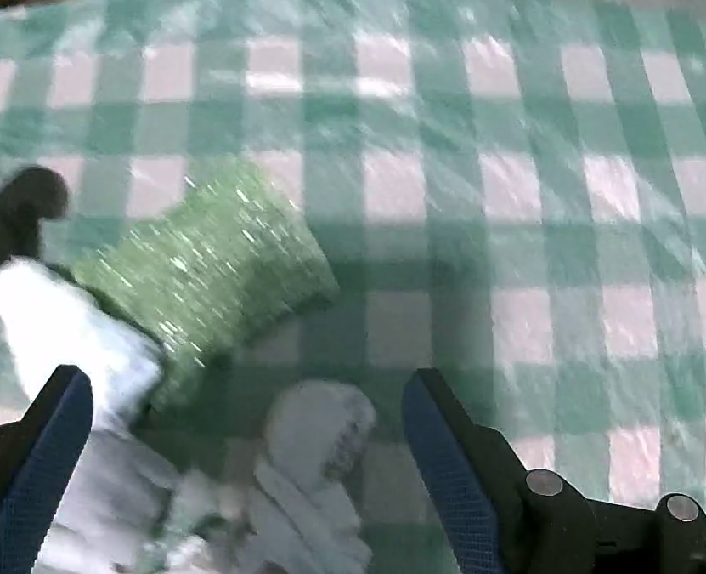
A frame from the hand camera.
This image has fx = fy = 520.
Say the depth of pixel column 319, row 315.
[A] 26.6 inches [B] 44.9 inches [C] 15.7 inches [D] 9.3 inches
[D] 9.3 inches

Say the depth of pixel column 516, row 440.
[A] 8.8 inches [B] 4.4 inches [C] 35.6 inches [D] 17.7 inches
[A] 8.8 inches

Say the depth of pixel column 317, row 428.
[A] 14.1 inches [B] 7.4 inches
[B] 7.4 inches

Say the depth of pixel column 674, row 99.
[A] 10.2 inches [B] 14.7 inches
[A] 10.2 inches

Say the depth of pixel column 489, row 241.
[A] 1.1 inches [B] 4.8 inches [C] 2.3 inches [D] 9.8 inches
[D] 9.8 inches

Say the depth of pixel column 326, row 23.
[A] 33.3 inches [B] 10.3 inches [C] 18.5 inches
[B] 10.3 inches

